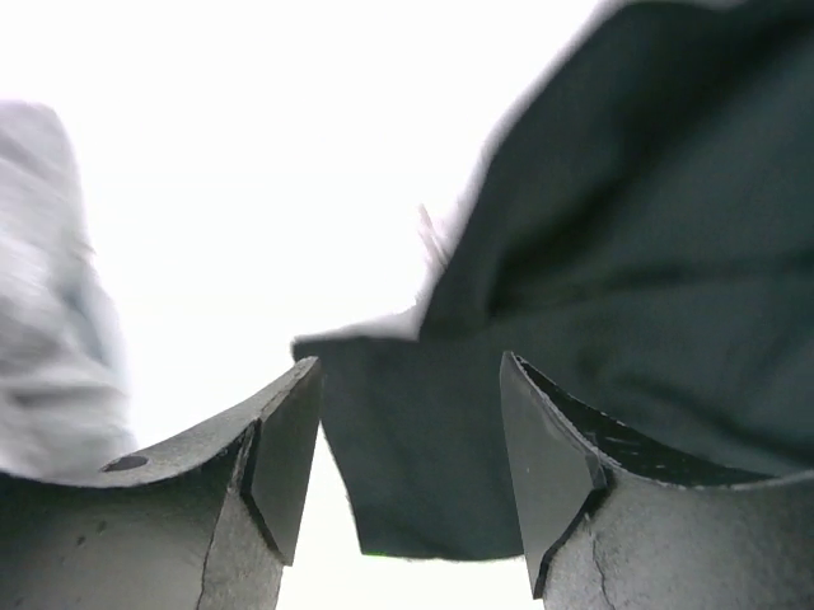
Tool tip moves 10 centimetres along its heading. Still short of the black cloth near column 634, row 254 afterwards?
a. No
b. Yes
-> a
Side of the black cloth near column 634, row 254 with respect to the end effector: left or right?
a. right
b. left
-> a
